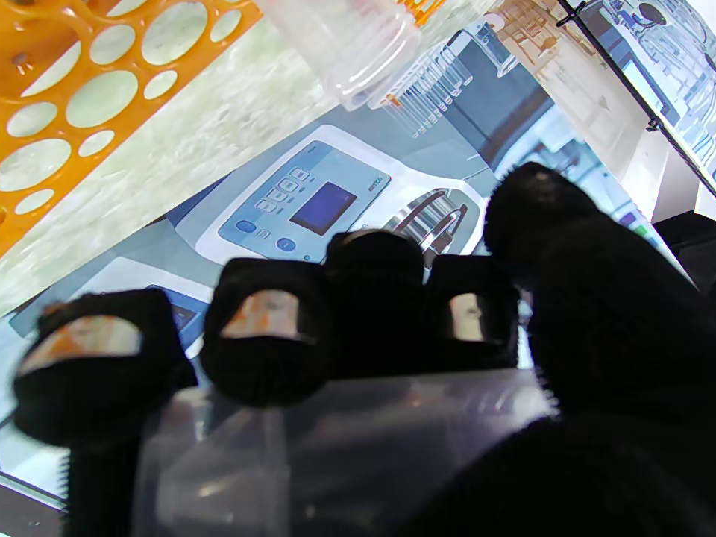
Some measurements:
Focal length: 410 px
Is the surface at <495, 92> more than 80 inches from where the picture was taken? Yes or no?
No
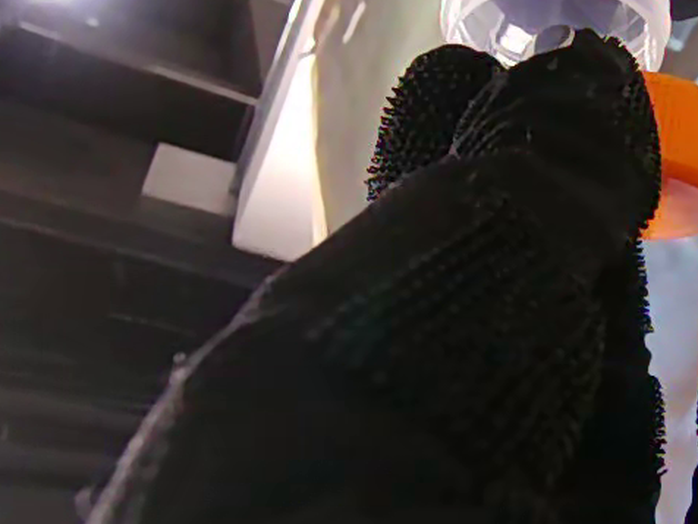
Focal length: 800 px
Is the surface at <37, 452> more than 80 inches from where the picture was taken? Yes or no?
Yes
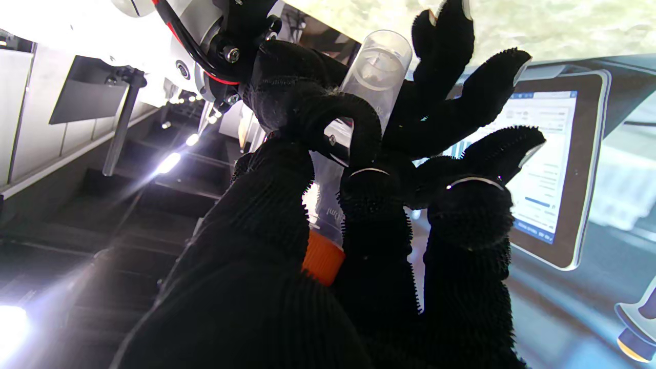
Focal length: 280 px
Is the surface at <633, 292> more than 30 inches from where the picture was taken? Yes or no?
No
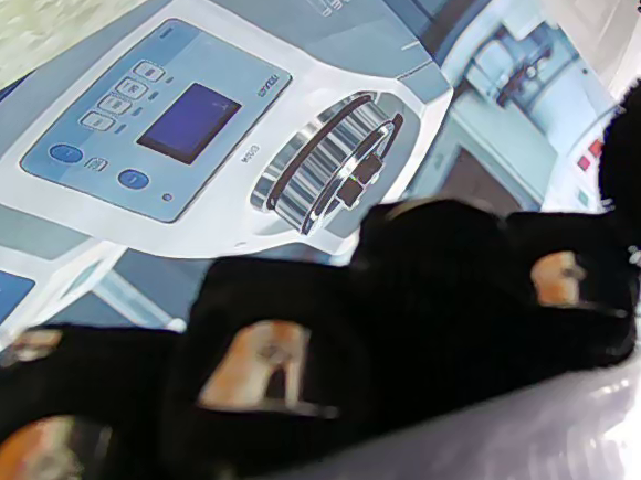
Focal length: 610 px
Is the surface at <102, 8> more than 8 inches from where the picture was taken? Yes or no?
Yes
